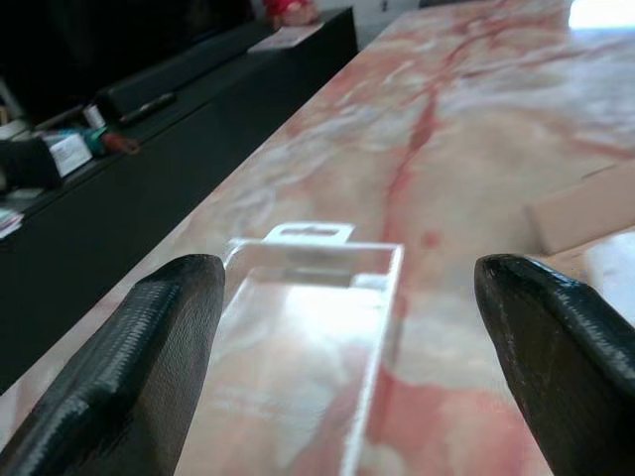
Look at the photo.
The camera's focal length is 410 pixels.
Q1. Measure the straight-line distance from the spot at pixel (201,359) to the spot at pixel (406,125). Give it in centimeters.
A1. The spot at pixel (201,359) and the spot at pixel (406,125) are 30.3 centimeters apart.

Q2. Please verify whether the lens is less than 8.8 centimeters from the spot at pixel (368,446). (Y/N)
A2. N

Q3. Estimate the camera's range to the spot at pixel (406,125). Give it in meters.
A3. The depth of the spot at pixel (406,125) is 0.346 meters.

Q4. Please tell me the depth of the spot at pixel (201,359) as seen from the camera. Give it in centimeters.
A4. Along the camera's viewing axis, the spot at pixel (201,359) is 8.4 centimeters out.

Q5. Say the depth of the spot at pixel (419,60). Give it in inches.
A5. From where the picture was taken, the spot at pixel (419,60) is about 18.8 inches away.

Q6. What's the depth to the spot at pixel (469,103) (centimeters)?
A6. From the lens, the spot at pixel (469,103) is about 35.2 centimeters away.

